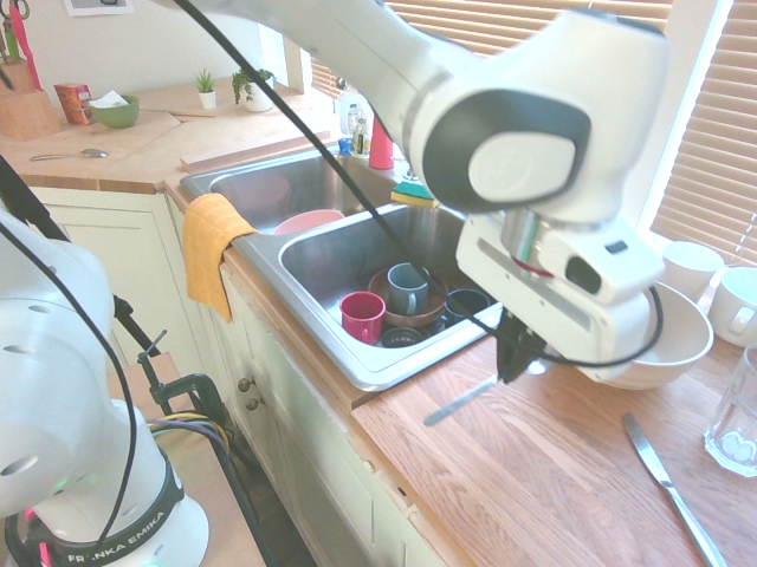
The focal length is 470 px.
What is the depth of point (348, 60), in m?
0.351
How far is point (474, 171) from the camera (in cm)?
29.1
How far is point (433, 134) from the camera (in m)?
0.289
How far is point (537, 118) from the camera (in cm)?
27.7
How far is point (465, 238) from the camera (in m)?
0.483
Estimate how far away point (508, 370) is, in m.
0.492
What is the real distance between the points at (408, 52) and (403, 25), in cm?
2.0
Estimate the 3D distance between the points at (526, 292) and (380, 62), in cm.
23.2
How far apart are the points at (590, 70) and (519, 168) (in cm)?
7.2
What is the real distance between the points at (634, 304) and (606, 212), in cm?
7.3
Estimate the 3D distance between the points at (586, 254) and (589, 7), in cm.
16.1
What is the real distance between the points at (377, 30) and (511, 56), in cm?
10.6
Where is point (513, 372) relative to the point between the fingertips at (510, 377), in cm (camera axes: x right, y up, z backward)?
-0.4, 1.0, 2.5
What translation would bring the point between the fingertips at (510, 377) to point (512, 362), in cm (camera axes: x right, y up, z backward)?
-0.6, 2.2, 2.8
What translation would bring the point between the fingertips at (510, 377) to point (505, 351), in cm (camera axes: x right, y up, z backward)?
-1.1, 3.2, 2.3
